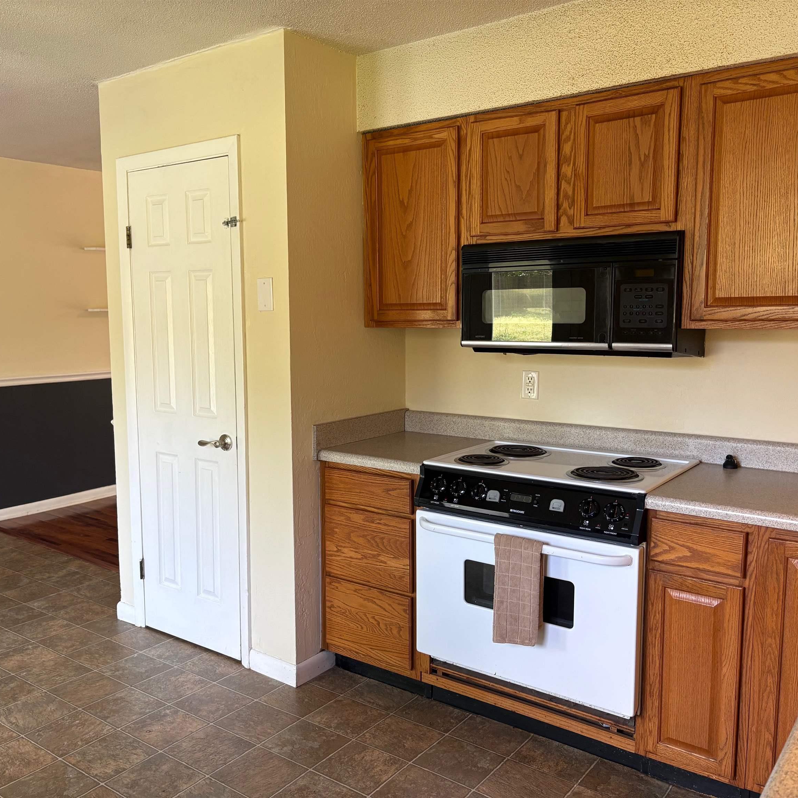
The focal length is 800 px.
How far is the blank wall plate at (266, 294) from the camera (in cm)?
304.2
